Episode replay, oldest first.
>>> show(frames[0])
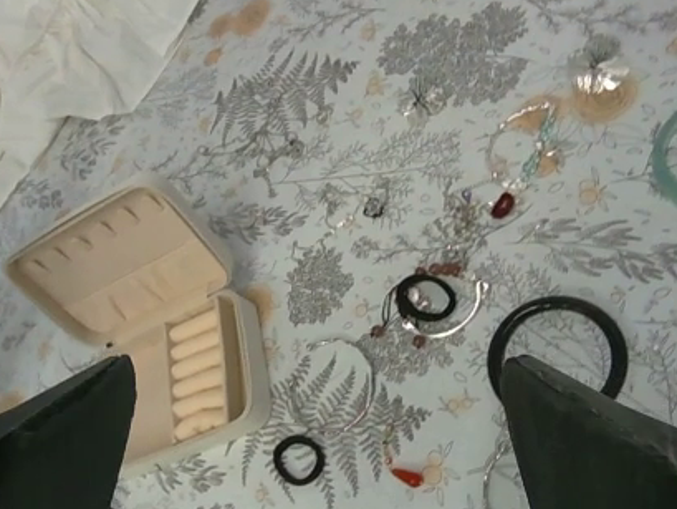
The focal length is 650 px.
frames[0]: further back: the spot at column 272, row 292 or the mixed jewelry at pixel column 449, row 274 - the spot at column 272, row 292
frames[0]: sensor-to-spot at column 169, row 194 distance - 449 mm
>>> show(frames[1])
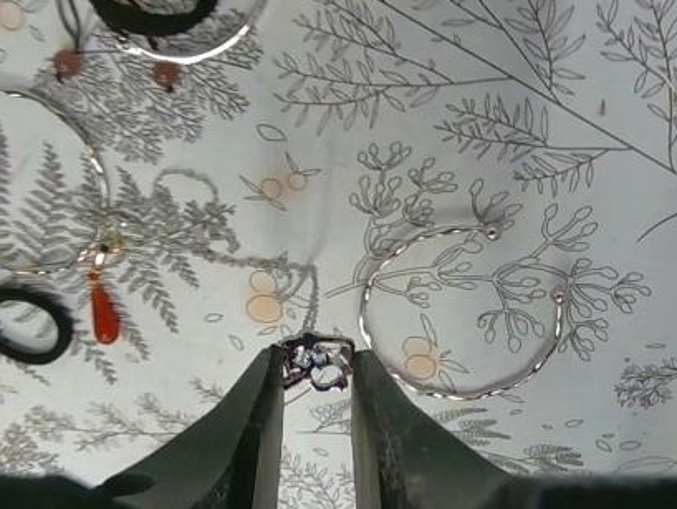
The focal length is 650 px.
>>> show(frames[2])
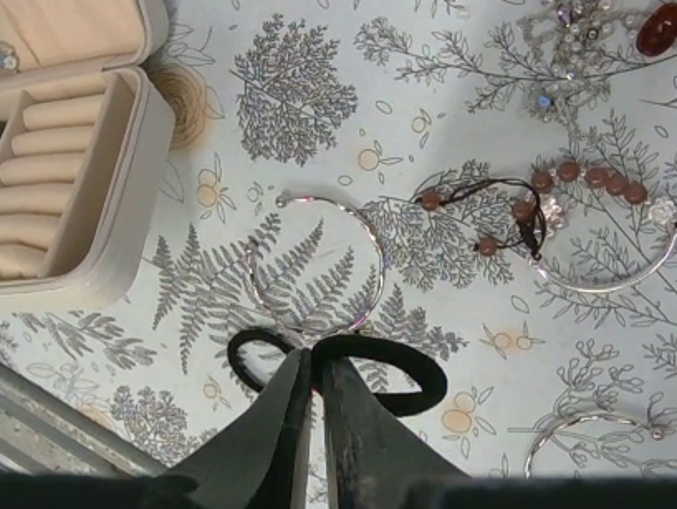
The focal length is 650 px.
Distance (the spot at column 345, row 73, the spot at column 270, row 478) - 225 mm
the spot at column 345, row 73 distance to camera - 276 mm
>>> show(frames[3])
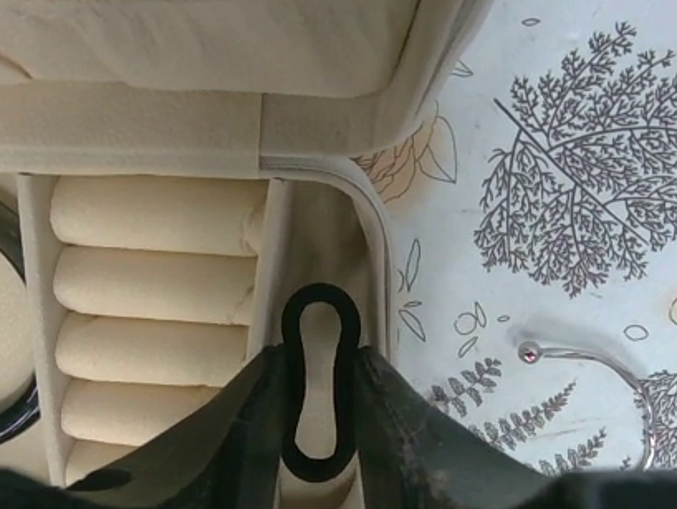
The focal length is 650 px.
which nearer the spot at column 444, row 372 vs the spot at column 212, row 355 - the spot at column 212, row 355
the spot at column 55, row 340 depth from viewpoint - 144 mm
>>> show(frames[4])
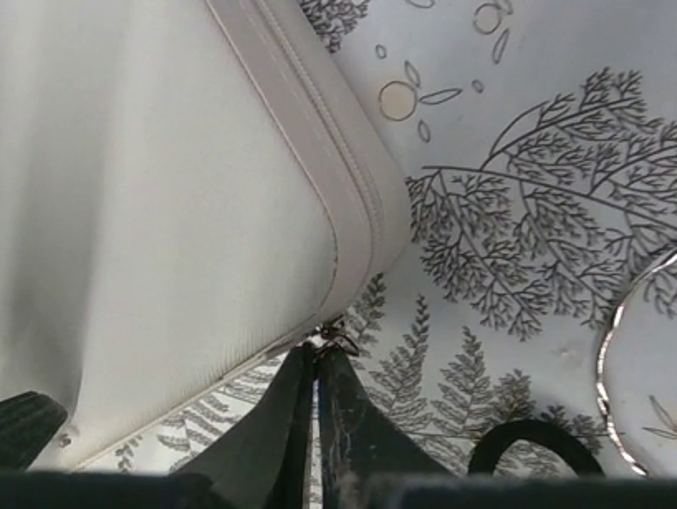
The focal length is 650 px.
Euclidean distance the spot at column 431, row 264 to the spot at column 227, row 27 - 70 mm
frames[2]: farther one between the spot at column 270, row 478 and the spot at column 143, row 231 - the spot at column 143, row 231
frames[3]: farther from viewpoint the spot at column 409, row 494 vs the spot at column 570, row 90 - the spot at column 570, row 90
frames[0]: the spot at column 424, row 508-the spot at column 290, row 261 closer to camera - the spot at column 424, row 508
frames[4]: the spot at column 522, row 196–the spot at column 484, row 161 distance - 11 mm
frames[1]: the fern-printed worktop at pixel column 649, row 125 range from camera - 186 mm
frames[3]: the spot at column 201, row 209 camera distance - 137 mm
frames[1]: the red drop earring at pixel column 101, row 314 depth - 229 mm
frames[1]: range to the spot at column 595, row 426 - 226 mm
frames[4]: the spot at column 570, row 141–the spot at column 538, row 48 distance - 20 mm
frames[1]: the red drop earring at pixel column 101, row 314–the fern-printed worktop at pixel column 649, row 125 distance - 187 mm
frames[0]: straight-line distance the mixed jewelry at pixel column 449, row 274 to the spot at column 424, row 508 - 146 mm
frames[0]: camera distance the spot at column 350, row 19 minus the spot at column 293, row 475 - 146 mm
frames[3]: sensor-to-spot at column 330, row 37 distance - 107 mm
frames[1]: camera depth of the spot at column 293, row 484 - 253 mm
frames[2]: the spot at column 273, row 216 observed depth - 298 mm
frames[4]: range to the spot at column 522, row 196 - 143 mm
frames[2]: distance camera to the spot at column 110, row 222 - 244 mm
